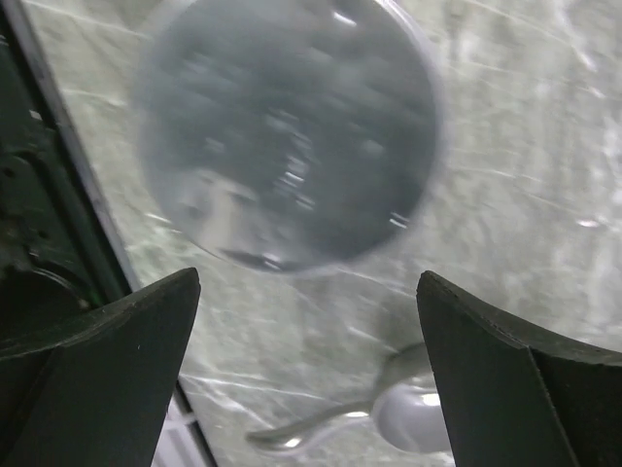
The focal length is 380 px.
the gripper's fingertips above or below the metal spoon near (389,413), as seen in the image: above
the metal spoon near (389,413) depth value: 248 mm
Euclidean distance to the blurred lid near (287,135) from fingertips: 87 mm
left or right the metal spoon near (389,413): right
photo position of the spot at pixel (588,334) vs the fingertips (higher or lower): lower
